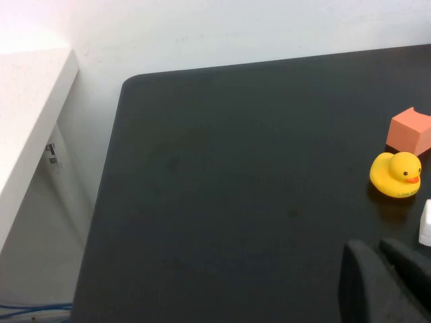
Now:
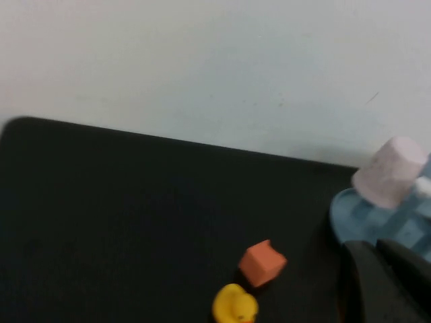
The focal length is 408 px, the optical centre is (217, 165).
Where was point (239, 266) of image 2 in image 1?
[387, 143]
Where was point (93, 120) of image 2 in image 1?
[199, 61]
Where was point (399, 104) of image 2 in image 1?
out of view
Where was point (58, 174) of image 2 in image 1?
[181, 109]
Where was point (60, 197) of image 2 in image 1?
[188, 125]
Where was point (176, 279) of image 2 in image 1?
[320, 165]
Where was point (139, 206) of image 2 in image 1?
[263, 117]
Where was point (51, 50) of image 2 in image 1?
out of view
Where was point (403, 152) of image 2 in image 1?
out of view
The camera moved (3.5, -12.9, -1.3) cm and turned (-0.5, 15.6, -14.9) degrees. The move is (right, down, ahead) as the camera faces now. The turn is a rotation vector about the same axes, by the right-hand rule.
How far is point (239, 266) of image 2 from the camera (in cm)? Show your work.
In image 1: (387, 143)
Lens distortion: small
Without the rotation = (387, 143) rotated by (0.5, -15.6, 14.9) degrees = (269, 169)
Parallax in y = 169 - 266 = -97 px
Pixels from centre = 169 - 165 = 4 px
Depth = (focal length × move down - pixels from centre × move ahead) / parallax = (408 × (-12.9) - 4 × (-1.3)) / (-97) = (-5263.2 - (-5.2)) / (-97) = -5258 / (-97) = 54.2 cm
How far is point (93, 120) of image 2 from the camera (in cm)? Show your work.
In image 1: (199, 61)
Lens distortion: small
Without the rotation = (199, 61) rotated by (0.5, -15.6, 14.9) degrees = (114, 37)
Parallax in y = 37 - 120 = -83 px
Pixels from centre = 37 - 165 = -128 px
Depth = (focal length × move down - pixels from centre × move ahead) / parallax = (408 × (-12.9) - (-128) × (-1.3)) / (-83) = (-5263.2 - 166.4) / (-83) = -5429.6 / (-83) = 65.4 cm
